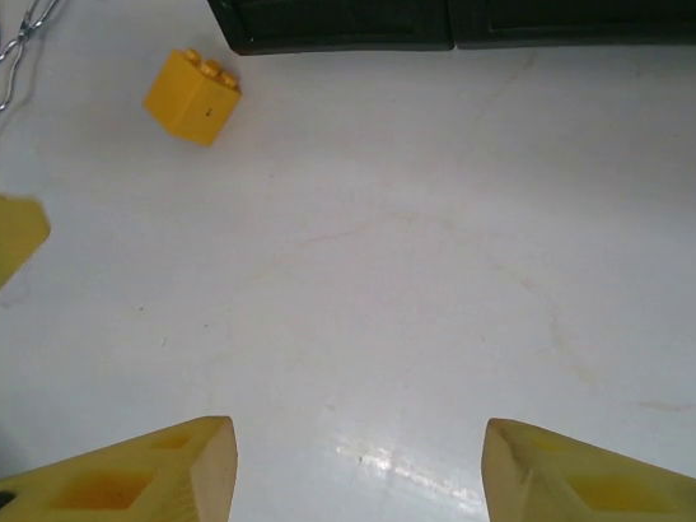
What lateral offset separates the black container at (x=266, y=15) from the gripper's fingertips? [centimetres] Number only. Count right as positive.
-4.4
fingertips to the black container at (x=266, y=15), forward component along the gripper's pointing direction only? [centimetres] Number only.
19.5
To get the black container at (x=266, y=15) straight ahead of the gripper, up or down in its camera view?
up
